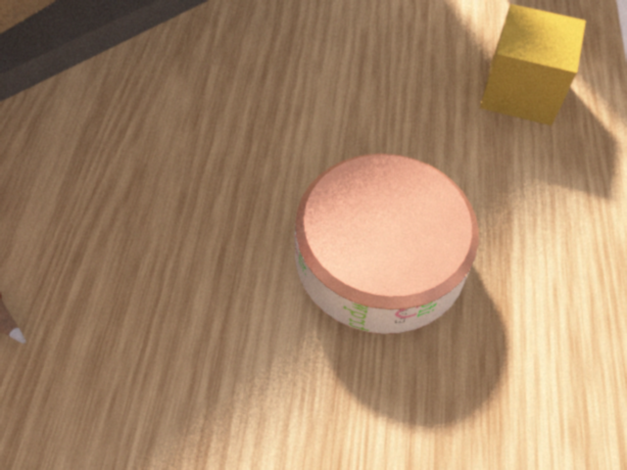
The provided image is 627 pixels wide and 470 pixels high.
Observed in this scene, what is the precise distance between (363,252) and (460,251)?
43 millimetres

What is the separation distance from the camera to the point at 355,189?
0.325 meters

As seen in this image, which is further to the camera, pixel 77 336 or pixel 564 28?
pixel 564 28

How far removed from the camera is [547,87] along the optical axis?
373mm

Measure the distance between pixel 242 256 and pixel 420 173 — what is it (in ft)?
0.318

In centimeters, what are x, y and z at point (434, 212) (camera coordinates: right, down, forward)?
(5.6, -1.0, 31.8)

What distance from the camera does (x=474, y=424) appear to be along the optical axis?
0.302m

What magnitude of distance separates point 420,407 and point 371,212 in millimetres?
90

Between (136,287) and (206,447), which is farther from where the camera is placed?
(136,287)

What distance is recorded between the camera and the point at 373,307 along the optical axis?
29.8 centimetres

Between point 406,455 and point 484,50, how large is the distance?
255mm

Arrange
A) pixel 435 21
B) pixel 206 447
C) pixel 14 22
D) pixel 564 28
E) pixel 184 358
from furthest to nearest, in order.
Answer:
pixel 435 21 > pixel 14 22 > pixel 564 28 > pixel 184 358 > pixel 206 447

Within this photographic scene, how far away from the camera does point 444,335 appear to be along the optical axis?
1.063 ft

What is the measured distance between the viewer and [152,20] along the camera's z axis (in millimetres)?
426

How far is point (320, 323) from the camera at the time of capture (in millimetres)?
326

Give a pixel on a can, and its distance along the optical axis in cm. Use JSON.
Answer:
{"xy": [384, 243], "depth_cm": 30.9}

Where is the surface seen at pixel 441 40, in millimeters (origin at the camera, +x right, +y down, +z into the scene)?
(80, -121, 430)

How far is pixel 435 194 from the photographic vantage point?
12.76 inches
